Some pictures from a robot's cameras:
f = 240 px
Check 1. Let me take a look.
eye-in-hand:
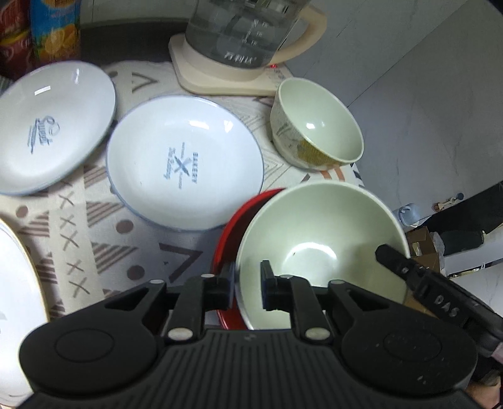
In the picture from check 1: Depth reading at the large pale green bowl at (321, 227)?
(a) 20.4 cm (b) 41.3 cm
a
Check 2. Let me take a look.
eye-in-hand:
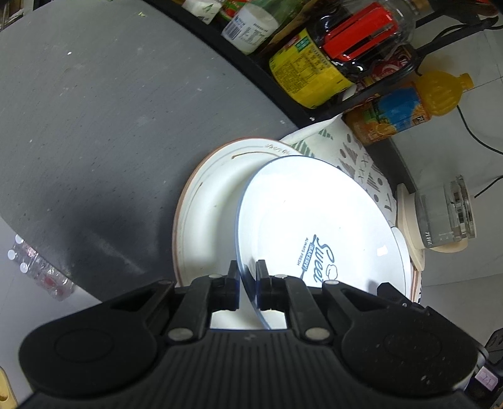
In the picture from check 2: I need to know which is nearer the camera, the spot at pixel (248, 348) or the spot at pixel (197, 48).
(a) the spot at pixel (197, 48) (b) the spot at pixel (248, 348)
b
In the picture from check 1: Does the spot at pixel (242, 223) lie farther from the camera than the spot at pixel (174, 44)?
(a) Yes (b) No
b
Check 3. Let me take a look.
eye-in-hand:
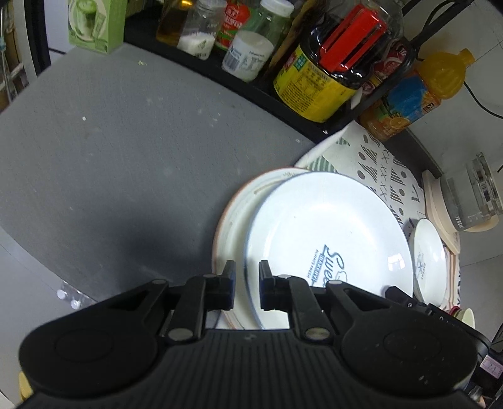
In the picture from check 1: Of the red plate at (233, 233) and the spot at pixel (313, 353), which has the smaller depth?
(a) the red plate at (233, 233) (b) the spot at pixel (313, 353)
b
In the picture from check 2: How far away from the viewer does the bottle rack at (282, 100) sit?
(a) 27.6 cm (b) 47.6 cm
a
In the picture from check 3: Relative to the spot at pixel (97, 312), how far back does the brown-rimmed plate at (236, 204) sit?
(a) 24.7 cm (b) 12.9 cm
b
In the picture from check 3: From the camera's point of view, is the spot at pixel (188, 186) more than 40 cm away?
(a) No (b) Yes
a
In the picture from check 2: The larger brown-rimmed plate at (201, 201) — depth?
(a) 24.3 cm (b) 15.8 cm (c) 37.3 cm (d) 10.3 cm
b
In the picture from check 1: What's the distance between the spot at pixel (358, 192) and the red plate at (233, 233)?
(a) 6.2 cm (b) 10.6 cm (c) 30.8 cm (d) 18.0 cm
b
